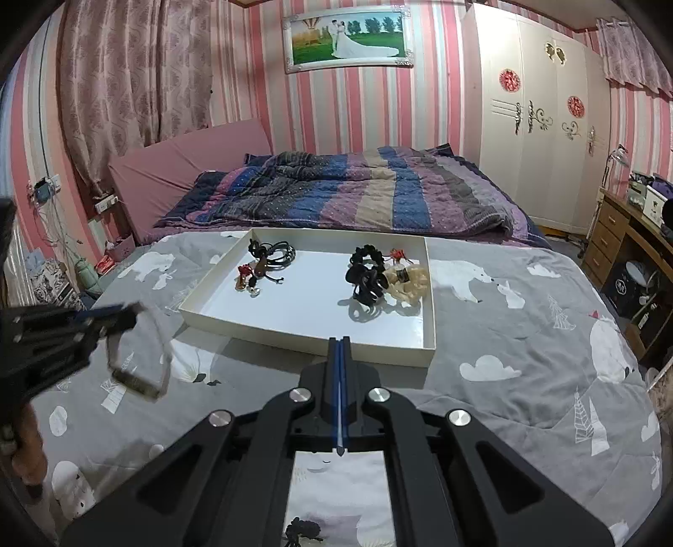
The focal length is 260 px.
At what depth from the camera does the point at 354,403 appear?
0.263 feet

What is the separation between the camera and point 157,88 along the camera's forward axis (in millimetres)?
1122

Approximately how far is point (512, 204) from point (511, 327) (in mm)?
1233

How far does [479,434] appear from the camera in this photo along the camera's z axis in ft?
0.184

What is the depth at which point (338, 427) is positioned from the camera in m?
0.071

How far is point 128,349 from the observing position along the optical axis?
29.0 centimetres

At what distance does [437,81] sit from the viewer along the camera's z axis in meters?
1.965

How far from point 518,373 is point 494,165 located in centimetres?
227.8

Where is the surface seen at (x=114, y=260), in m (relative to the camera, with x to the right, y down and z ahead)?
(-1.314, -0.094, 1.111)

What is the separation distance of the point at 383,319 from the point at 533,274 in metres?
0.303

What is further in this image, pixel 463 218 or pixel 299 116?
pixel 299 116

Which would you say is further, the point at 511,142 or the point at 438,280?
the point at 511,142

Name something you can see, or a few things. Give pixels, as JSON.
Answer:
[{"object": "wooden desk", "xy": [622, 235]}, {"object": "white wardrobe", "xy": [537, 126]}]

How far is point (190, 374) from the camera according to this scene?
0.872 ft

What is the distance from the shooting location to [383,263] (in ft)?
1.372

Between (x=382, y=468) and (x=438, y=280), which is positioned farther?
(x=438, y=280)

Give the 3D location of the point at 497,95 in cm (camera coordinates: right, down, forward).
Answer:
(134.7, -151.6, 145.9)

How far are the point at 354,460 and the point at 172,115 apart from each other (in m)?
2.246
